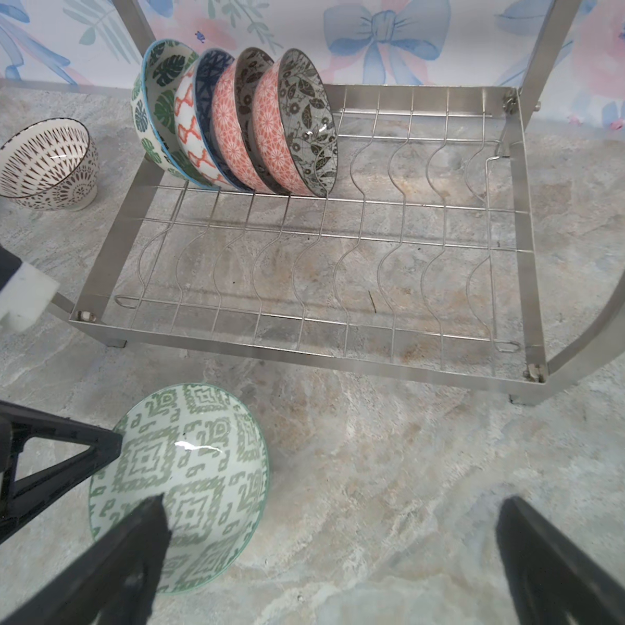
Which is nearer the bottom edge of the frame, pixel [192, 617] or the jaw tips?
pixel [192, 617]
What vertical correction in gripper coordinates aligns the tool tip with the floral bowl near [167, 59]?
136 millimetres up
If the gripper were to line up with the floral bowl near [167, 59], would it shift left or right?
left
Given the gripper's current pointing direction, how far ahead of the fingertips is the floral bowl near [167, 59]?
316 millimetres
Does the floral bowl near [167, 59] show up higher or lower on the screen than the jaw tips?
higher
